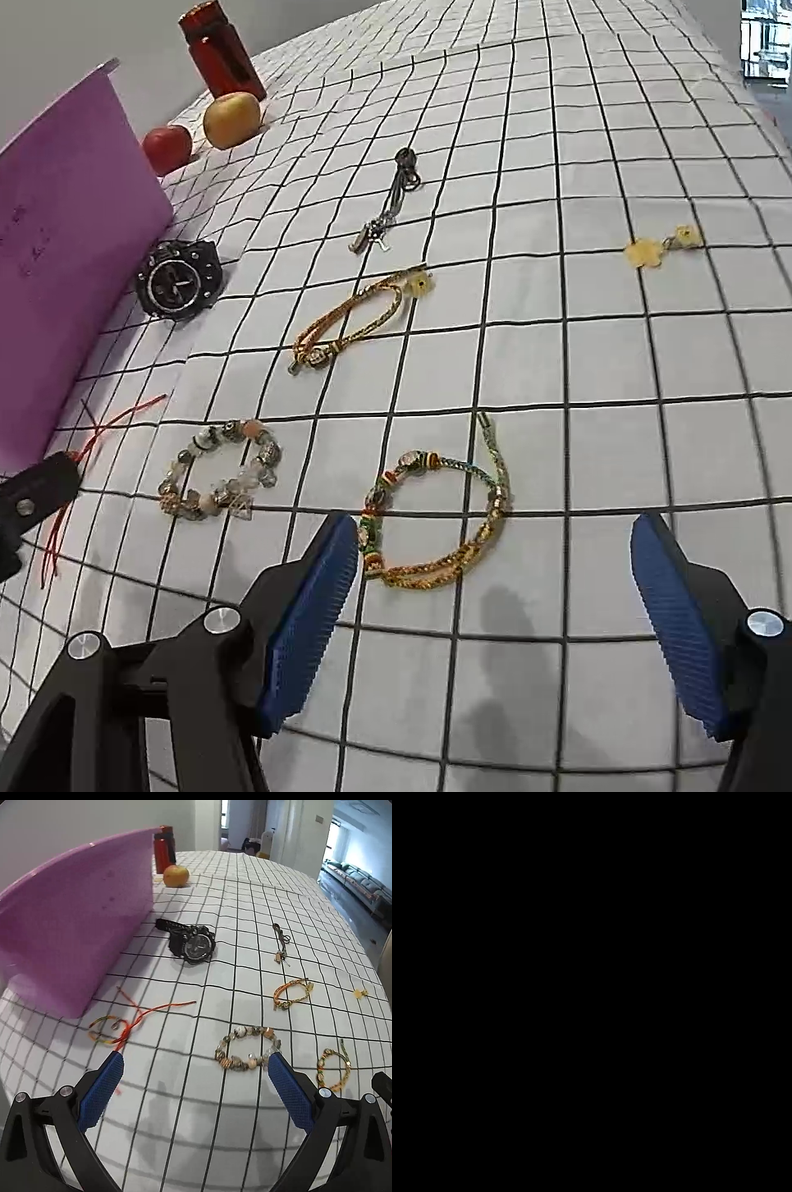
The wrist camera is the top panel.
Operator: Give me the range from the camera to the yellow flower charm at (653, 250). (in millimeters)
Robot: Somewhere near 227 millimeters.
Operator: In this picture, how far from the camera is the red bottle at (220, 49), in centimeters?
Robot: Maybe 55.4 centimeters.
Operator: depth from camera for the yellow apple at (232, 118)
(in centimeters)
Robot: I'd estimate 49.5 centimeters.
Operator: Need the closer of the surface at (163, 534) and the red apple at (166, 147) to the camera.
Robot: Going with the surface at (163, 534).
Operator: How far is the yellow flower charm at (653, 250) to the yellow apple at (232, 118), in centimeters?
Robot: The distance is about 48.6 centimeters.
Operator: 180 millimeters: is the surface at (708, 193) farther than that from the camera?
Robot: yes
